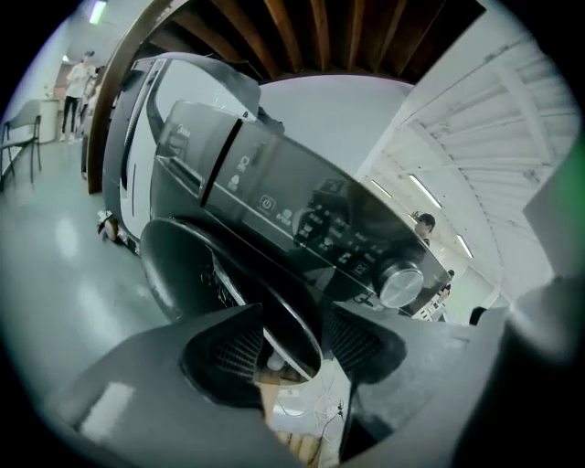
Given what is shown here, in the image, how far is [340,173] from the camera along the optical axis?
0.130 metres

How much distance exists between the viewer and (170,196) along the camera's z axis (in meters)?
0.188

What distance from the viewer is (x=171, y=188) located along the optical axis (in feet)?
0.599

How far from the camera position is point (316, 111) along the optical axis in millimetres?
1098

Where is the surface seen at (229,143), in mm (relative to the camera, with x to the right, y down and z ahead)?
(-77, -111, 140)

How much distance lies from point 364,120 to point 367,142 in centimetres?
23.0

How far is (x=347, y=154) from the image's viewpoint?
4.011 feet

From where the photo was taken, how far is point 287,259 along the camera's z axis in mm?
168

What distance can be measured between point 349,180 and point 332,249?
0.252ft

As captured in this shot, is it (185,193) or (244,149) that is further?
(185,193)

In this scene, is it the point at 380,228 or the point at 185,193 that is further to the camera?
the point at 185,193

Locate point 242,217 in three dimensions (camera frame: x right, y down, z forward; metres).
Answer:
(-0.063, -0.022, 0.163)

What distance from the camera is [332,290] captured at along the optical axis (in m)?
0.171

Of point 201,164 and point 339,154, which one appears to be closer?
point 201,164

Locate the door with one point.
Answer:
(196, 270)

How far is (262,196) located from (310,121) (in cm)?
149.4

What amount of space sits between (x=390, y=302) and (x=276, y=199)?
0.187 meters

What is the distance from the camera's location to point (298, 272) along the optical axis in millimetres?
171
